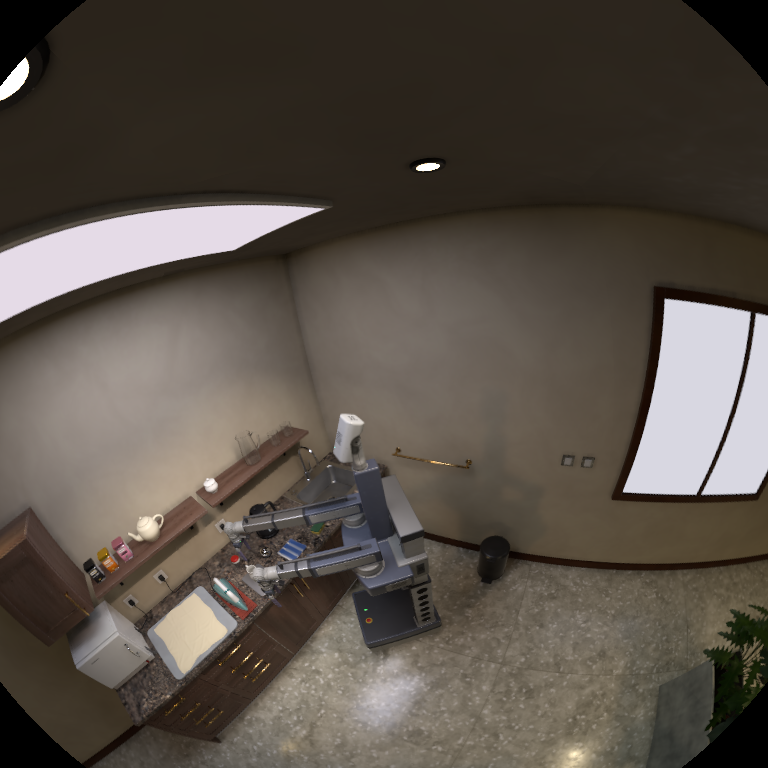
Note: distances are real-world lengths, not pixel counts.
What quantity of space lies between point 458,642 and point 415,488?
1.36 m

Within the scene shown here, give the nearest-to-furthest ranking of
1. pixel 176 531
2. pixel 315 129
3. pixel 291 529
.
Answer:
pixel 315 129 < pixel 176 531 < pixel 291 529

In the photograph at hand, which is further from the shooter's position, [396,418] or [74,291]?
[396,418]

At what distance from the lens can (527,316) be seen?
55.64 inches

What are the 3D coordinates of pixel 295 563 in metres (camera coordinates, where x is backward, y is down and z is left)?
(-1.094, 0.799, 0.394)

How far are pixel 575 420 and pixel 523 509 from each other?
2.796 ft

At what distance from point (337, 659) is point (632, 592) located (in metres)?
2.46

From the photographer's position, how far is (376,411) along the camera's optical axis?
2219mm

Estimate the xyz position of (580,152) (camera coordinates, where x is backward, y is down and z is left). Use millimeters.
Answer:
(-445, -573, -487)

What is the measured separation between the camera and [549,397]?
1518 mm

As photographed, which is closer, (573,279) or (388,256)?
(573,279)

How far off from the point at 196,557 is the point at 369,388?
5.820 feet

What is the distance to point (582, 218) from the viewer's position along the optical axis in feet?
3.44

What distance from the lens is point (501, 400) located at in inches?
66.27

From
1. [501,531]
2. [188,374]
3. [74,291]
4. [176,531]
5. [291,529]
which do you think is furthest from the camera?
[501,531]

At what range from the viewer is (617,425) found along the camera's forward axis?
1340 millimetres

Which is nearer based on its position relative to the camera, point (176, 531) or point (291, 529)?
point (176, 531)

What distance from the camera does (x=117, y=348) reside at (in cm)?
107.2

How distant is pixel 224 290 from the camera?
1.63 meters

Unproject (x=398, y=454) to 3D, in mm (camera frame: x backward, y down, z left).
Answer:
(-2200, 541, -111)

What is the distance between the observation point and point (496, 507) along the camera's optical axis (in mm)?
2023

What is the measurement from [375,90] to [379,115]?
85 millimetres

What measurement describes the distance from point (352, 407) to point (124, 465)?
1705 millimetres
